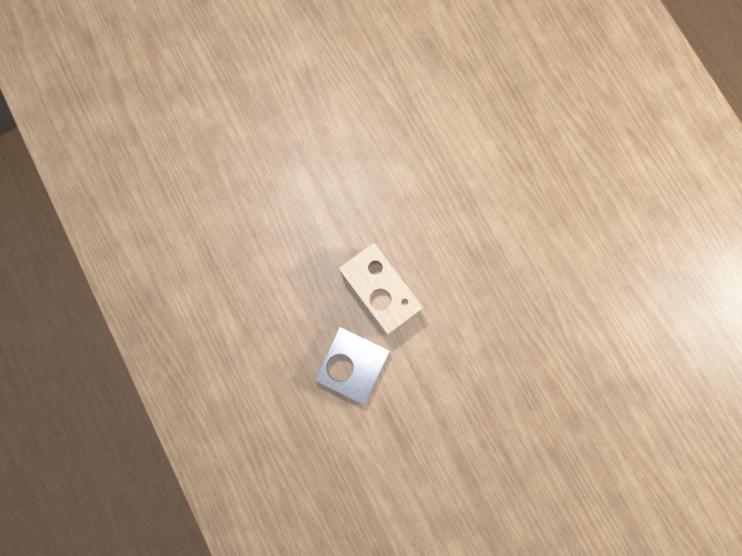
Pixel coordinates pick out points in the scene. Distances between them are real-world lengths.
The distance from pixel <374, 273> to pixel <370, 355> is 12.7 cm.
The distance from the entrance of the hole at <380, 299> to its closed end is 2.1 cm.
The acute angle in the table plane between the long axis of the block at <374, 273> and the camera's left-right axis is 53°.
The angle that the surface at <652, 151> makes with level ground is 0°.
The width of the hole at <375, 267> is 2.2 cm.
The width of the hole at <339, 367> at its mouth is 4.2 cm.
